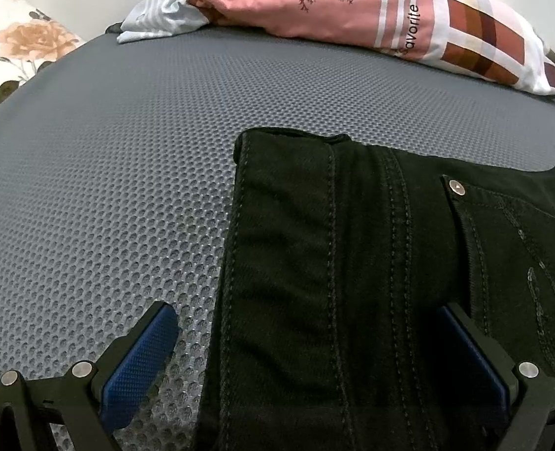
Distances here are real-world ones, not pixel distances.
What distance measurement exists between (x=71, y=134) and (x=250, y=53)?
21.7 cm

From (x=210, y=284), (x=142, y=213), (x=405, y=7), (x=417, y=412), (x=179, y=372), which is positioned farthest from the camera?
(x=405, y=7)

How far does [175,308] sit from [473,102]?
0.359 m

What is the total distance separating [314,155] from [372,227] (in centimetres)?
3.6

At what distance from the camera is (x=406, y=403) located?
79 millimetres

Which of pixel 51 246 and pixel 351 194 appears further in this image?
pixel 51 246

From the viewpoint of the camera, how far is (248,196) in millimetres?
103

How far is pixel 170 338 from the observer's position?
0.347 ft

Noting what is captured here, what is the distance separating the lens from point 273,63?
0.958 ft

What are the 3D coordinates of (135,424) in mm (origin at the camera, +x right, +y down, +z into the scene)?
(-56, 76, 88)

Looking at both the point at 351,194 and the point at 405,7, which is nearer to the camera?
the point at 351,194

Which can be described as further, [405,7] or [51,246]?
[405,7]

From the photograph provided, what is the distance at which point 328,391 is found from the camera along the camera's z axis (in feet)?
0.257

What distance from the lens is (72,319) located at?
112 mm

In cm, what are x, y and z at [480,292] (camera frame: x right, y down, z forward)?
(7.9, 2.8, 9.8)

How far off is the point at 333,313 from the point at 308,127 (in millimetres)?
157

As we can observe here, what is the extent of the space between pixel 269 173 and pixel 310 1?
1.040 feet

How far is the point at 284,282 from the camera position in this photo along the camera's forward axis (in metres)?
0.091

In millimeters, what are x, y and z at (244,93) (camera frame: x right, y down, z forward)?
(-30, -112, 242)

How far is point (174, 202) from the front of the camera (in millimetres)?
159

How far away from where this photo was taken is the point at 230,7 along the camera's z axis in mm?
319

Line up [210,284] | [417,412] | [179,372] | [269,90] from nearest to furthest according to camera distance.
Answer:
1. [417,412]
2. [179,372]
3. [210,284]
4. [269,90]
